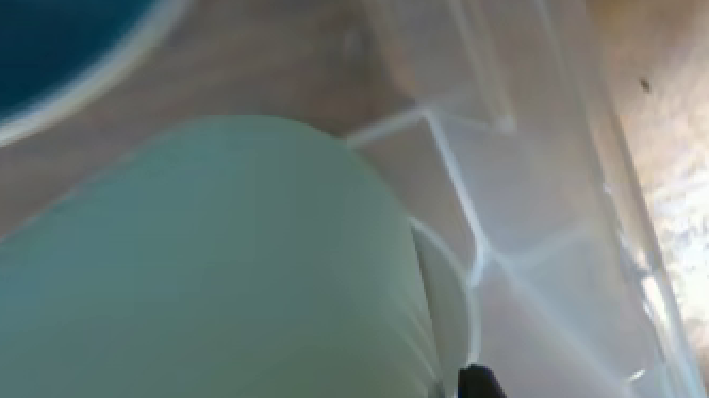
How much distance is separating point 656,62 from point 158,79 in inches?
7.25

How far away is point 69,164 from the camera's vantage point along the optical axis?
0.821ft

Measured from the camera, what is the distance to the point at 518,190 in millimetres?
265

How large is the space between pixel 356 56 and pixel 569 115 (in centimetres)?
8.5

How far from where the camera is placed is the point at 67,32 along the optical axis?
206mm

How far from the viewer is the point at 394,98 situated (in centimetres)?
25.2

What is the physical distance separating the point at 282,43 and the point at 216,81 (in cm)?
2.6

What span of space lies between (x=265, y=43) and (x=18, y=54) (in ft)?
0.24

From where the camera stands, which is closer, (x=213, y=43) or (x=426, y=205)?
(x=213, y=43)

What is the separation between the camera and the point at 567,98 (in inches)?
10.10

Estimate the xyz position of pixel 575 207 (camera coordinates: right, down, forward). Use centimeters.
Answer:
(8.9, 0.4, 26.9)

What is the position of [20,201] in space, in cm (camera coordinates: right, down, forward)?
(-11.2, 0.0, 25.3)

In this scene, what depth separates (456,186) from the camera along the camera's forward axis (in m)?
0.26

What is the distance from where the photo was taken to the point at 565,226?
26.3 cm

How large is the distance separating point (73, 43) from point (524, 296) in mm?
181

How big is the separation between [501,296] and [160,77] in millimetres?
151

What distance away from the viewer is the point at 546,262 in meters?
0.27

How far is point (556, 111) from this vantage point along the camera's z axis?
0.26 meters

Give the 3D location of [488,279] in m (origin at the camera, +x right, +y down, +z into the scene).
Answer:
(0.054, 0.032, 0.274)

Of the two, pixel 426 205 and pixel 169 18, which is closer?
pixel 169 18
